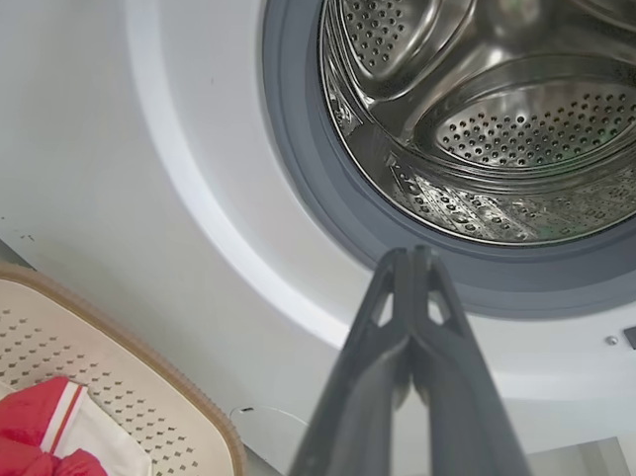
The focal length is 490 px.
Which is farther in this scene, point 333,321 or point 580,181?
point 580,181

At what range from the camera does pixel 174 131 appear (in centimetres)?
38.1

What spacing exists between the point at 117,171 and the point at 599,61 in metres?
0.57

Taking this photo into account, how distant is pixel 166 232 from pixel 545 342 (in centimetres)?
32.4

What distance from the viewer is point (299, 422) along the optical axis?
20.93 inches

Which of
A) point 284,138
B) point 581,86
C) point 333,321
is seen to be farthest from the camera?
point 581,86

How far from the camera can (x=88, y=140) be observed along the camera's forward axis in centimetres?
39.5

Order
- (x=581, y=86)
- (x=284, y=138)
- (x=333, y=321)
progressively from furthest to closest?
(x=581, y=86), (x=333, y=321), (x=284, y=138)

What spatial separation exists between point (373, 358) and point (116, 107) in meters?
0.34

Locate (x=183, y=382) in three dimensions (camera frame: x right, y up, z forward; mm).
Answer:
(-110, -121, 440)

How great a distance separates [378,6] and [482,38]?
145 millimetres

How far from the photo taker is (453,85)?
0.67 m

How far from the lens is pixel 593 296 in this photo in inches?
13.44

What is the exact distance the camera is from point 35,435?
0.44 meters

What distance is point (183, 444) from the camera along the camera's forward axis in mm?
471

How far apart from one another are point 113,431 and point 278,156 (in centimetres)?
30.4

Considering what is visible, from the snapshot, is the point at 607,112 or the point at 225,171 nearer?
the point at 225,171

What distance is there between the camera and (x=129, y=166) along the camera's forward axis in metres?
0.40

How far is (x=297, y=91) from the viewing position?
0.34 metres

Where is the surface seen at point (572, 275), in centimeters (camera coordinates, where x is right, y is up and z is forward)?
(20.0, -3.0, 36.0)

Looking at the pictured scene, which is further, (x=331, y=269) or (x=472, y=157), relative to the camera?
(x=472, y=157)

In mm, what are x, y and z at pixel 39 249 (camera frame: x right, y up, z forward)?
(-248, -10, 498)

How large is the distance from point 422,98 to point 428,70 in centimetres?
4.2
